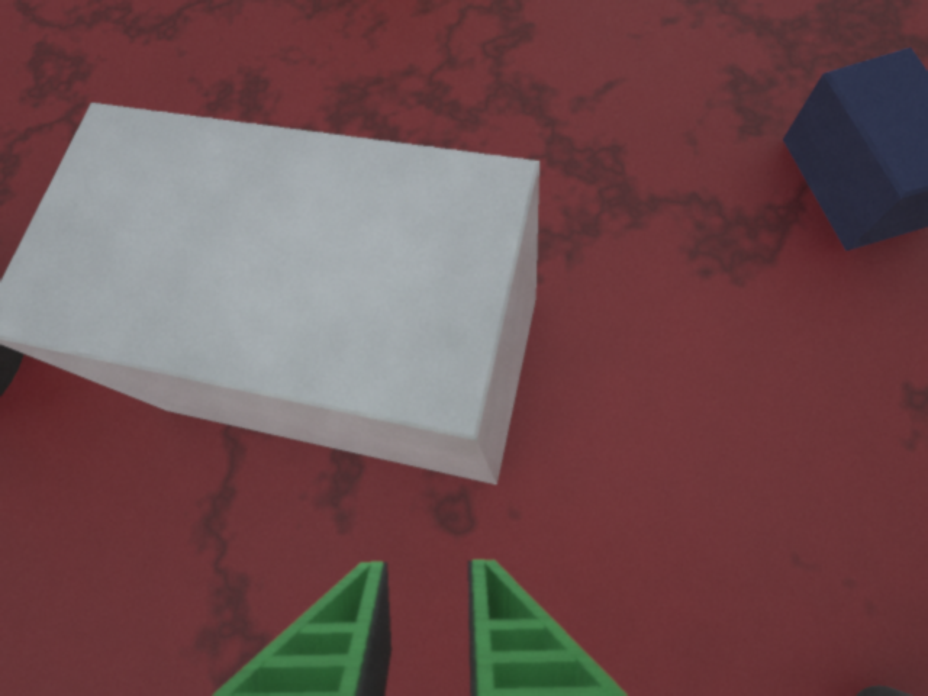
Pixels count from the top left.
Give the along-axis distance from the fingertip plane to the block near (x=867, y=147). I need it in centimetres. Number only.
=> 11.9
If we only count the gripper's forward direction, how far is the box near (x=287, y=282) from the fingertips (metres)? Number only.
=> 0.058
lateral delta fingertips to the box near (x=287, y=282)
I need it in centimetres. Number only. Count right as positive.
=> -3.6
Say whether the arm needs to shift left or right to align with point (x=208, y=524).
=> left
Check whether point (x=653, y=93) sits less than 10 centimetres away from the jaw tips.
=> no
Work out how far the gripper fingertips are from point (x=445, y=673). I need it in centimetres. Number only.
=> 11.1
